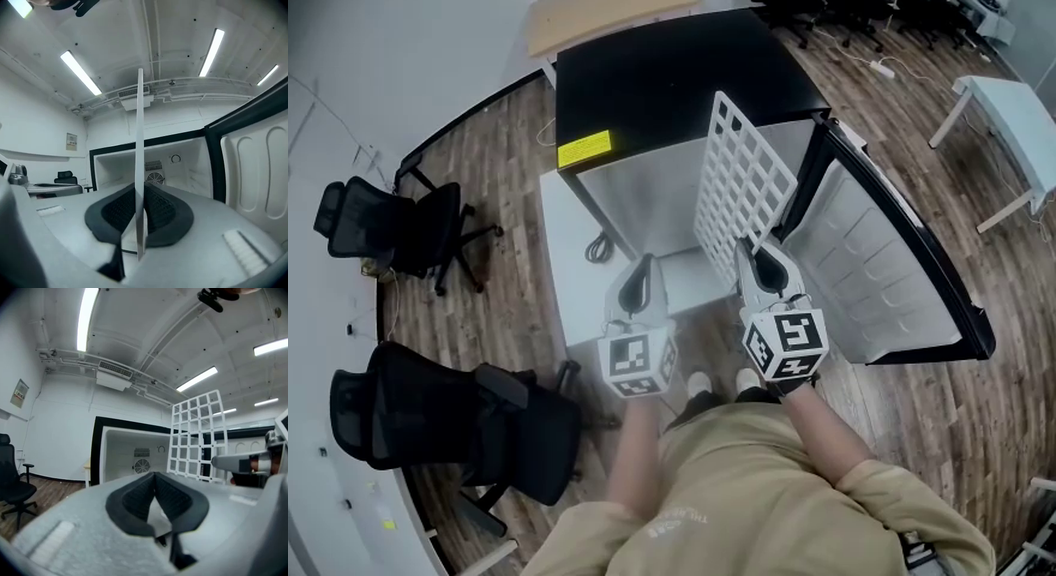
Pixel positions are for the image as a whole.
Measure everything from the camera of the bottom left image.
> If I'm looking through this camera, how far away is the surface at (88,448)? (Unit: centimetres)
About 205.4 cm.
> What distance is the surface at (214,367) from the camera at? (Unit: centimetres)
118.9 cm from the camera.
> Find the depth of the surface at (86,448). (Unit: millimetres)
The depth is 2026 mm.
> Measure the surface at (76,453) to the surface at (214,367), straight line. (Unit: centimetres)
~386.1 cm
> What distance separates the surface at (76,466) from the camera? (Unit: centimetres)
Its depth is about 185.3 cm.
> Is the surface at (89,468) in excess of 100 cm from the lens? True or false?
True.
